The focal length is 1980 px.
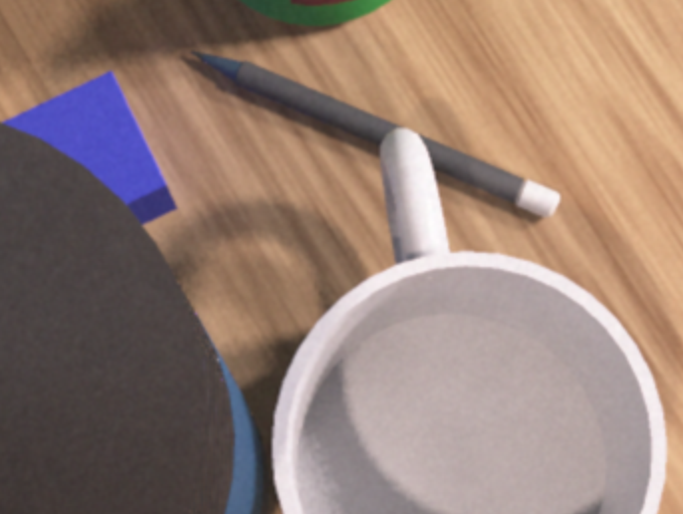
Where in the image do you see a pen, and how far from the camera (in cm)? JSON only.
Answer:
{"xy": [377, 128], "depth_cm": 51.5}

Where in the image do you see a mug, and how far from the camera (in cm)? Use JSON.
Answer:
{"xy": [466, 437], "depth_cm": 50.5}

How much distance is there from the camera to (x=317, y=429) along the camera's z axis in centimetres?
50.5

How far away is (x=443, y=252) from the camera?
0.445 meters

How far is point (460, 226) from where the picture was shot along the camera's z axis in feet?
1.699

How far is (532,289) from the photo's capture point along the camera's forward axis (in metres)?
0.446

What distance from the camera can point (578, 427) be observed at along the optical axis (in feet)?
1.657

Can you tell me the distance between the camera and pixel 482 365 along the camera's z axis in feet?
1.666

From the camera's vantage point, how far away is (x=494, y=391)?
50.7 centimetres
